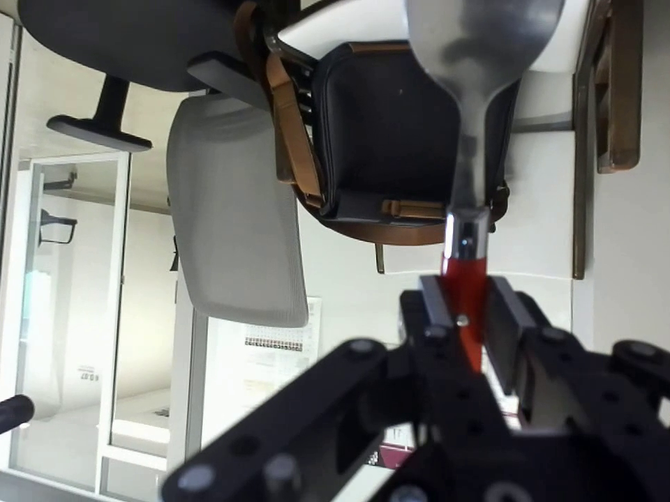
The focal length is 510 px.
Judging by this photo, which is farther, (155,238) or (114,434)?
(155,238)

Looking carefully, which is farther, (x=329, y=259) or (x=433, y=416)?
(x=329, y=259)

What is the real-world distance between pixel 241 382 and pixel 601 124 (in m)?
1.419

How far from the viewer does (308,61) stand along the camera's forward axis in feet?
2.857

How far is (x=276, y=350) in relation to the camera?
5.825 feet

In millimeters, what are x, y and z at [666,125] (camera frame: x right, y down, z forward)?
(602, -228, 897)

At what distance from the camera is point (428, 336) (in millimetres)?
125

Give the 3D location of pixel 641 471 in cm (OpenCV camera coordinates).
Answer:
(4.6, 3.3, 7.3)

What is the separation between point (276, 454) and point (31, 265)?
3.667m

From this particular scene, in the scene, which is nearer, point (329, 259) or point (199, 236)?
point (199, 236)

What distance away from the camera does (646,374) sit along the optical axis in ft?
0.360

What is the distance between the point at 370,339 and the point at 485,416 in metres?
0.038

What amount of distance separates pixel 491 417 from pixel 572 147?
112.0 cm

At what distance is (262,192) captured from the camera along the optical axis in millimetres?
1281

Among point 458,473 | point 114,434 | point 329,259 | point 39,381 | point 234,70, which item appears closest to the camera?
point 458,473

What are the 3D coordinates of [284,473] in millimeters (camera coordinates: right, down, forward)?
(-8, 38, 87)

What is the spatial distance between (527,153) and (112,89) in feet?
3.510

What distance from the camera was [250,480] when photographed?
0.084m

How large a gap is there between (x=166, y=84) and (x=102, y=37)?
0.238 m

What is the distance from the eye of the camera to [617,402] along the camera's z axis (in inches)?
3.64

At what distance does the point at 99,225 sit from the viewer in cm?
335.1

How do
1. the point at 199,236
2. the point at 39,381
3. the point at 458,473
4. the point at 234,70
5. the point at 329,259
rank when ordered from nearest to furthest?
the point at 458,473 → the point at 234,70 → the point at 199,236 → the point at 329,259 → the point at 39,381

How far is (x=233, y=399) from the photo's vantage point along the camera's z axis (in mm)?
1810
